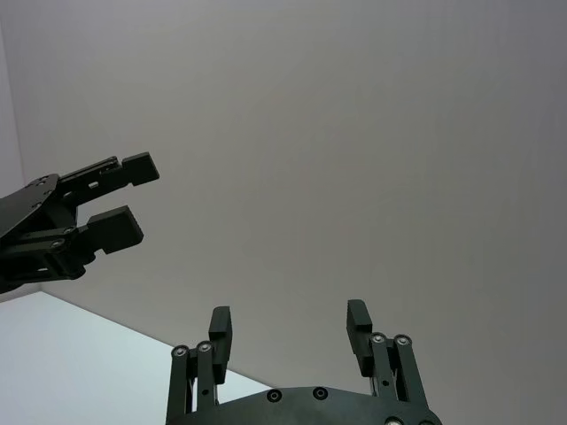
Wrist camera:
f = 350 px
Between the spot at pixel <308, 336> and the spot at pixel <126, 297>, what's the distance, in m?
0.351
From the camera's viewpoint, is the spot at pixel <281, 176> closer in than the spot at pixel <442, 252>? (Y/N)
N
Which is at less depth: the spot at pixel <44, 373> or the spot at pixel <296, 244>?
spot at pixel <296, 244>
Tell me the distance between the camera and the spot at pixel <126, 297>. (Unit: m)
0.594
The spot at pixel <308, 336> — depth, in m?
0.407
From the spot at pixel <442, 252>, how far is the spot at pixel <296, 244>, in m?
0.152
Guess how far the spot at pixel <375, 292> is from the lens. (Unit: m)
0.350
